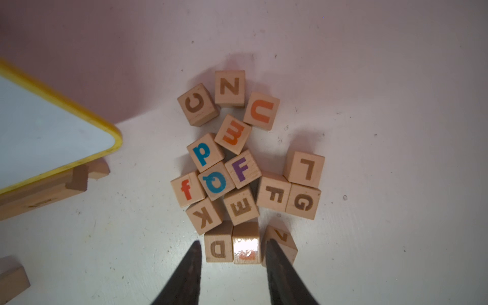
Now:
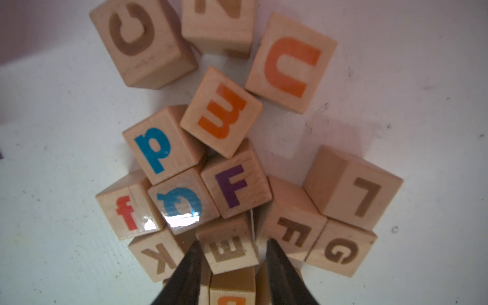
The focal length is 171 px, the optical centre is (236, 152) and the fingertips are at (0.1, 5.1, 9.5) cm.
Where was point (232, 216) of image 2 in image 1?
[242, 187]
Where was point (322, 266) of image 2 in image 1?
[295, 213]
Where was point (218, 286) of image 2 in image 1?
[237, 234]
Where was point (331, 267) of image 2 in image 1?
[300, 214]
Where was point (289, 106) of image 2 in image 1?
[263, 127]
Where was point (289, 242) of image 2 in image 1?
[274, 201]
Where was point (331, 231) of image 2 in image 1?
[295, 190]
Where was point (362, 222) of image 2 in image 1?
[311, 183]
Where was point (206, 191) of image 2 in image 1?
[227, 173]
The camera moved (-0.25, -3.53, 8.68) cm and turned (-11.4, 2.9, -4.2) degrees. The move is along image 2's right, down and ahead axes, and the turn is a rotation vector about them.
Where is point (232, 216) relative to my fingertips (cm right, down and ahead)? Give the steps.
Match in image 1: (242, 187)
Lens distortion: small
With the camera's turn undone = (242, 187) rotated by (11.4, -2.9, 4.2) degrees = (232, 153)
Disparity in y = 153 − 216 = -63 px
Pixels from centre = 153 − 152 = 1 px
Depth = (focal length × move down − pixels from centre × move ahead) / disparity = (171 × (-3.53) − 1 × 8.68) / (-63) = (-603.63 − 8.68) / (-63) = -612.31 / (-63) = 9.7 cm
Right of the camera ≈ -0.3 cm
Down from the camera ≈ 3.4 cm
From the fingertips = (right, down, depth) − fingertips = (-0.3, 3.4, 9.7) − (0.1, 5.1, 9.5) = (-0.4, -1.7, 0.2) cm
Between the fingers? maybe
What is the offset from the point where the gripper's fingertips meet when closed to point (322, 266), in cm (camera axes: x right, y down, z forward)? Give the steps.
Match in image 1: (295, 213)
Lens distortion: small
With the camera's turn undone = (295, 213) rotated by (11.4, -2.9, 4.2) degrees = (280, 180)
Disparity in y = 180 − 266 = -86 px
Pixels from centre = 180 − 152 = 28 px
Depth = (focal length × move down − pixels from centre × move ahead) / disparity = (171 × (-3.53) − 28 × 8.68) / (-86) = (-603.63 − 243.04) / (-86) = -846.67 / (-86) = 9.8 cm
Right of the camera ≈ 5.0 cm
Down from the camera ≈ 6.1 cm
From the fingertips = (right, down, depth) − fingertips = (5.0, 6.1, 9.8) − (0.1, 5.1, 9.5) = (4.9, 1.0, 0.3) cm
Between the fingers? maybe
